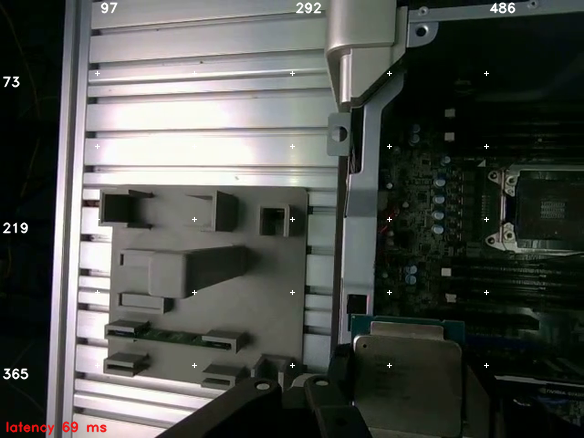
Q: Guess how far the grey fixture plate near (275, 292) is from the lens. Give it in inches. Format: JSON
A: {"answer_in": 14.1}
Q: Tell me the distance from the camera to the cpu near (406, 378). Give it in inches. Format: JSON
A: {"answer_in": 4.7}
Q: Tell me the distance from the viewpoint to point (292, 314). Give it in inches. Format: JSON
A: {"answer_in": 13.9}
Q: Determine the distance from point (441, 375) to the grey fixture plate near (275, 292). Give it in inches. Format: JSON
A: {"answer_in": 9.8}
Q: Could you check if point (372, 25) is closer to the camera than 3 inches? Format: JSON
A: {"answer": false}
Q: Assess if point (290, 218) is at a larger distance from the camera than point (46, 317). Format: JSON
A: {"answer": false}
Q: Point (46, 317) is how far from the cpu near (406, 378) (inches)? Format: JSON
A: {"answer_in": 62.4}
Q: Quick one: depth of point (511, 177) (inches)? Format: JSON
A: {"answer_in": 11.9}
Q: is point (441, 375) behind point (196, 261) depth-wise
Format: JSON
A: {"answer": false}
